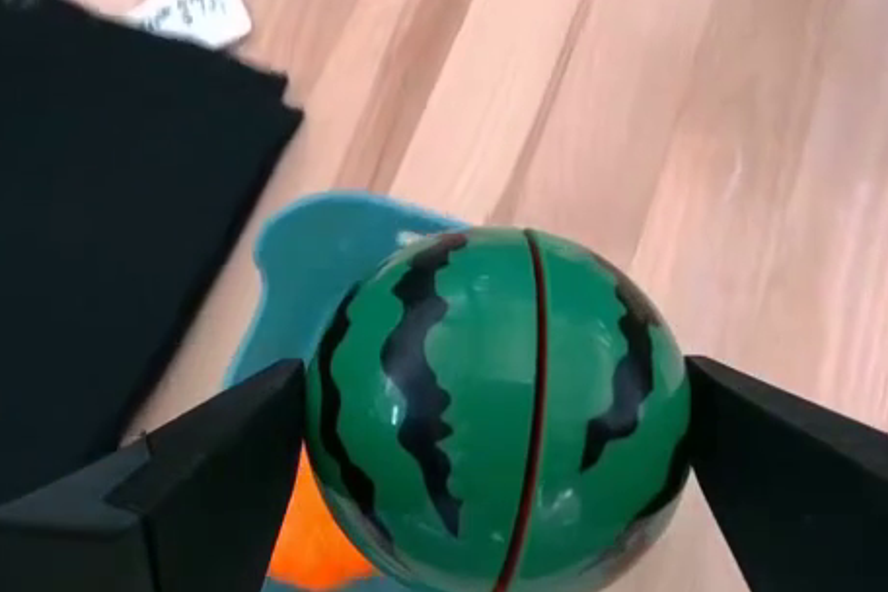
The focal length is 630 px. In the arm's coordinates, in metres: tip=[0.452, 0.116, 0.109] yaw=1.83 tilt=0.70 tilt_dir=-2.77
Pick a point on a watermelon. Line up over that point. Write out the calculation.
Watermelon: at (497, 417)
Going straight down, the gripper lands at: (490, 381)
Error right in the picture ≈ 0.001 m
Error up in the picture ≈ -0.009 m
Picture right, in the arm's axes = (cos(yaw), sin(yaw)) = (cos(1.83), sin(1.83)) = (-0.256, 0.967)
Picture up, in the arm's axes = (-sin(yaw), cos(yaw)) = (-0.967, -0.256)
Move = error right × picture right + error up × picture up = 0.001 × (-0.256, 0.967) + (-0.009) × (-0.967, -0.256) = (0.008, 0.003) m
New position = tip + move = (0.452, 0.116) + (0.008, 0.003) = (0.460, 0.119) m
Distance to move = √(0.008² + 0.003²) = 0.009 m
Lined up to begin with (within 0.02 m)? 0.009 < 0.02, so yes
